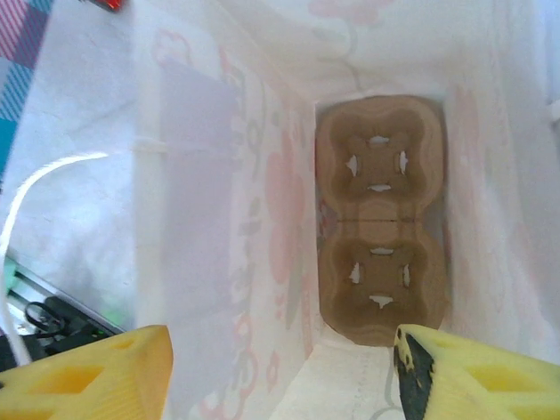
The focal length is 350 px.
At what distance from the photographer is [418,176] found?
0.304 m

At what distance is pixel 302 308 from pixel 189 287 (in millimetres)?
147

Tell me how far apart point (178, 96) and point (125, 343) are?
8.9 cm

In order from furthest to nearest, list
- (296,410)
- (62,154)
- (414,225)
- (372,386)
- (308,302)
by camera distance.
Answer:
1. (62,154)
2. (414,225)
3. (308,302)
4. (372,386)
5. (296,410)

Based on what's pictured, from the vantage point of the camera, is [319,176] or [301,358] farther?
[319,176]

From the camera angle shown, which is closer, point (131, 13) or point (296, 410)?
point (296, 410)

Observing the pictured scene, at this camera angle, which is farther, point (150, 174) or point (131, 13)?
point (131, 13)

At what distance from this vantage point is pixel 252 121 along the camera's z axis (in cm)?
18.8

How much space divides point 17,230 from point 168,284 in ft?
1.652

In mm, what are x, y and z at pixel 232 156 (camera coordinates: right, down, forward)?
(-22, -26, 166)

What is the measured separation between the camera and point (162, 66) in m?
0.122

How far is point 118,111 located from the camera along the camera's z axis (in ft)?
1.450

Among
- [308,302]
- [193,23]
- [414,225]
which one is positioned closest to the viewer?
[193,23]

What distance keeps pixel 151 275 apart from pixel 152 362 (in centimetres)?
4.1

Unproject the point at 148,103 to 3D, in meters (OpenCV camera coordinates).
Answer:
(-0.044, -0.036, 0.116)

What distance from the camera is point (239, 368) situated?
16.6 cm

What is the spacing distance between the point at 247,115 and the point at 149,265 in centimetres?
9.8

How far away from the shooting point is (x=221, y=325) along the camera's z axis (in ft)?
0.499

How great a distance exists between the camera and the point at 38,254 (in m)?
0.482

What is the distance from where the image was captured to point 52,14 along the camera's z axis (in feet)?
1.561

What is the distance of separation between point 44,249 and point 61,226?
4.7 centimetres

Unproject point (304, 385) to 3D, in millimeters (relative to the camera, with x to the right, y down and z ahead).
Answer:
(16, 116, 230)

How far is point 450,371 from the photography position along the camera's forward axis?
6.6 cm
